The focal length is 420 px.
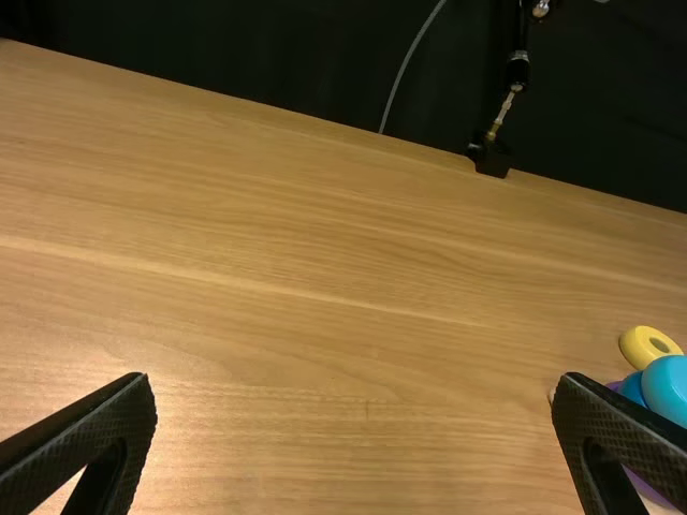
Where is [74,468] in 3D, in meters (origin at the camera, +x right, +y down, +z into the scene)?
(-0.040, 0.031, 0.060)

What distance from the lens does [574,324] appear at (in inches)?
14.83

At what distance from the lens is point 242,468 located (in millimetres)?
208

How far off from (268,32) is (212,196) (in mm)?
335

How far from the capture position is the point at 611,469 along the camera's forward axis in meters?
0.065

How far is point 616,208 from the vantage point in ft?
2.065

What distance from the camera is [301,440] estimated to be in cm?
22.7

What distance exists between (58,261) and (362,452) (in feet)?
0.755

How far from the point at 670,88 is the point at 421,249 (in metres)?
0.581

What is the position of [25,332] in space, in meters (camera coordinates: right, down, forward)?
(-0.180, 0.043, 0.232)

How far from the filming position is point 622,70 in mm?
652

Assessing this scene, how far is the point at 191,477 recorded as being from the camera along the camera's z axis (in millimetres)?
199

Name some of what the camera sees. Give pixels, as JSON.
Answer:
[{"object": "dark blue ring", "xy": [630, 388]}]

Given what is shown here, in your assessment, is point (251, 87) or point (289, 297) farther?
point (251, 87)

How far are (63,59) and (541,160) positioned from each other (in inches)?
28.87

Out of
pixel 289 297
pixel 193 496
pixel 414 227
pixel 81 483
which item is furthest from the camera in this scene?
pixel 414 227

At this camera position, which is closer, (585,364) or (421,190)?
(585,364)

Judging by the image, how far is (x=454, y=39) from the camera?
596 mm
